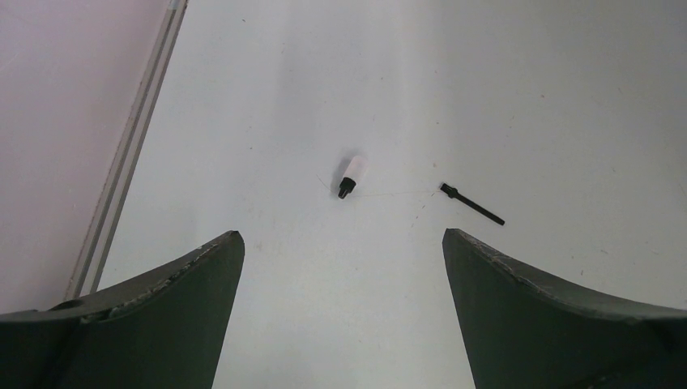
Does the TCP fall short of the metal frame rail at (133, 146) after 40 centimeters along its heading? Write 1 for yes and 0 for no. 0
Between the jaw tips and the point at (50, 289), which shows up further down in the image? the point at (50, 289)
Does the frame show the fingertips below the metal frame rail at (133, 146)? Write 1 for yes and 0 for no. 1
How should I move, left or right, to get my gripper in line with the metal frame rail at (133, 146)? left
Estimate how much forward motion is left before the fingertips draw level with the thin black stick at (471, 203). 17 centimeters
